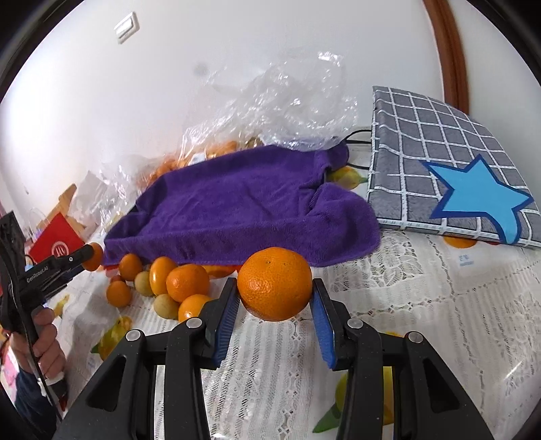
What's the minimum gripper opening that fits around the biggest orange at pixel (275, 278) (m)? 0.040 metres.
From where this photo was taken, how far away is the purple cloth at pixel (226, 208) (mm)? 273 millimetres.
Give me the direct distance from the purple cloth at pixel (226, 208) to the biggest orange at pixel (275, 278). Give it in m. 0.190 metres.
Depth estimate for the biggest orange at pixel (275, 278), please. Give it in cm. 10.1 centimetres.
